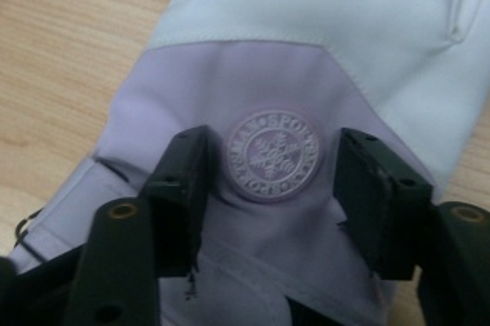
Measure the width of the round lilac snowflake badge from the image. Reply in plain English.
The round lilac snowflake badge is roughly 26 mm across.
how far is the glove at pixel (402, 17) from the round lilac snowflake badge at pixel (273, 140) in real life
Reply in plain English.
A straight line from the round lilac snowflake badge at pixel (273, 140) to the glove at pixel (402, 17) would be 52 mm long.
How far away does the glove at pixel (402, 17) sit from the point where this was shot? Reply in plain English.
The depth at the glove at pixel (402, 17) is 95 mm.
